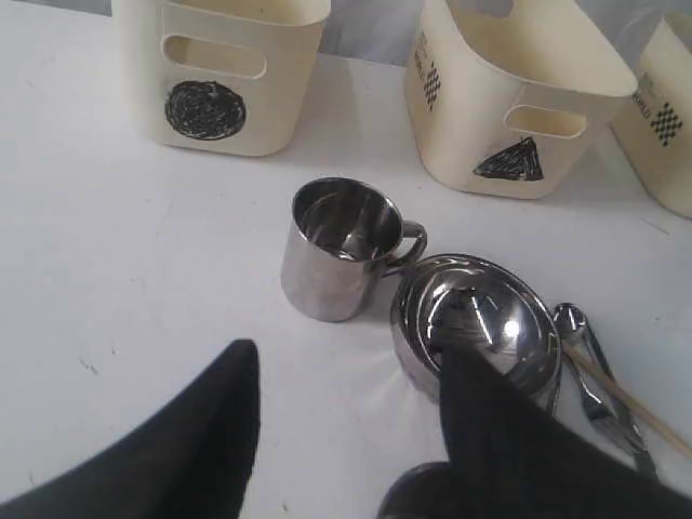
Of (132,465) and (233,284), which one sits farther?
(233,284)

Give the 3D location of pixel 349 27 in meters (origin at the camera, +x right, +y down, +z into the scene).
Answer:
(0.008, -0.286, 0.736)

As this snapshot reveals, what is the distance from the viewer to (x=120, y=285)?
388 millimetres

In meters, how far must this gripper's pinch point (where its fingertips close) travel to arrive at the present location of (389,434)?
0.259

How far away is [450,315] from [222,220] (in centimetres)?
20.5

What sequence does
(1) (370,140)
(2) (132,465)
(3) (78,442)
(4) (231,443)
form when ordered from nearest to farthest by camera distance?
(2) (132,465), (4) (231,443), (3) (78,442), (1) (370,140)

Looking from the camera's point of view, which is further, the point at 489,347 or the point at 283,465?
the point at 489,347

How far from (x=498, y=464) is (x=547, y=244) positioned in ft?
1.570

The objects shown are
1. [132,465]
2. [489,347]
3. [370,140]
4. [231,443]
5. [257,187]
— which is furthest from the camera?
[370,140]

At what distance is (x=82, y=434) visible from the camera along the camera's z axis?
12.33 inches

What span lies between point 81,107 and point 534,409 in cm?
52.9

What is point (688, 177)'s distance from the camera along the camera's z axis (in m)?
0.588

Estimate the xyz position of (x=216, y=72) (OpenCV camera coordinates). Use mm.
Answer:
(-104, -132, 436)

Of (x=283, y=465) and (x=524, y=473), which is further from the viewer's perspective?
(x=283, y=465)

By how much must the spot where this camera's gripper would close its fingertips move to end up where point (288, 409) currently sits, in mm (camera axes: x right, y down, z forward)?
(-38, 83, 232)

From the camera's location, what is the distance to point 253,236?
44.9 cm

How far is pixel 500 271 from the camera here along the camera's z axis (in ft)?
1.338

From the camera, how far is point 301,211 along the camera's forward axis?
0.379 metres

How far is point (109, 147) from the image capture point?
48.3 cm

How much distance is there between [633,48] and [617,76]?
33.0cm

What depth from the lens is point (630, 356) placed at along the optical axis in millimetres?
456

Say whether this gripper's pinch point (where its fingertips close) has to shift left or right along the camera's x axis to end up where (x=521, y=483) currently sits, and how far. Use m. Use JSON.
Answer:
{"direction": "right", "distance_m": 0.024}

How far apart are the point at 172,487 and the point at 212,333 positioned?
0.317 m

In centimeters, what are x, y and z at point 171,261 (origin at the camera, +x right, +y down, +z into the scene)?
(-13.3, 2.0, 41.3)

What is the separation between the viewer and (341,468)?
1.095 feet

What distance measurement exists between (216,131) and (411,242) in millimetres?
204

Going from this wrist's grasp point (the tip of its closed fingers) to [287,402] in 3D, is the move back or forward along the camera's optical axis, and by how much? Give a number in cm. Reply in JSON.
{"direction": "forward", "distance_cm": 23.5}
